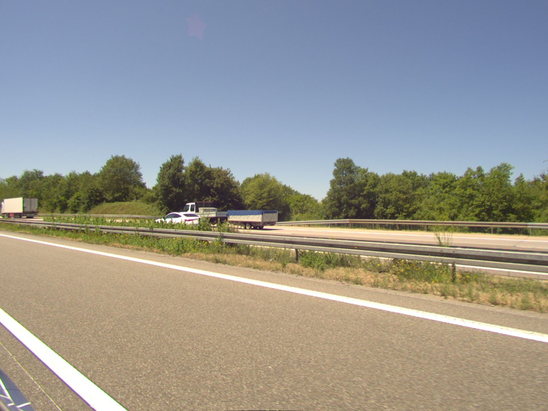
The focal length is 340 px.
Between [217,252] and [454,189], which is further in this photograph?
[454,189]

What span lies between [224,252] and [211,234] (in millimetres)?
963

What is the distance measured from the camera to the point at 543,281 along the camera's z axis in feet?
23.5

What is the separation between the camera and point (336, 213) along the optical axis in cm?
6304

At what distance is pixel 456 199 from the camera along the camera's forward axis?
5660 cm

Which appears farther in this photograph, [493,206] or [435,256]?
[493,206]

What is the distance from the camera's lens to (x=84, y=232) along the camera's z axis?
1778 cm

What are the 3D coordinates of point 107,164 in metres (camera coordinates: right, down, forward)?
(-37.95, -8.98, 76.77)

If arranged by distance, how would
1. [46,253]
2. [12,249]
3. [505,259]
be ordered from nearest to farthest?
[505,259] → [46,253] → [12,249]

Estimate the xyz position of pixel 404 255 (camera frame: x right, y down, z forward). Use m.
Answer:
(2.74, 1.02, 7.25)

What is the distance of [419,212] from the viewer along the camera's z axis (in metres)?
57.6

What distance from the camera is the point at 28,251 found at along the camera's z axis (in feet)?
40.1

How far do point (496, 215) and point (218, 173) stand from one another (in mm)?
48544

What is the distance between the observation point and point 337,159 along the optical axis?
217 feet

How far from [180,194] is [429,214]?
147 feet

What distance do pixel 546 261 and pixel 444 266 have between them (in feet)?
5.20

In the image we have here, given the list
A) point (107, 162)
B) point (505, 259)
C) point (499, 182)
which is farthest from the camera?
point (107, 162)

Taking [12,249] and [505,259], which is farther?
[12,249]

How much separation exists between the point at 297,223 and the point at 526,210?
150 ft

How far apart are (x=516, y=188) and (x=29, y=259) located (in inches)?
2437

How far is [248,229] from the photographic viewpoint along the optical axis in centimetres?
1120

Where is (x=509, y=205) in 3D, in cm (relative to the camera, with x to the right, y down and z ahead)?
(3576, -2, 5262)

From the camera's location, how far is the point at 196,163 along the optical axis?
6619 cm
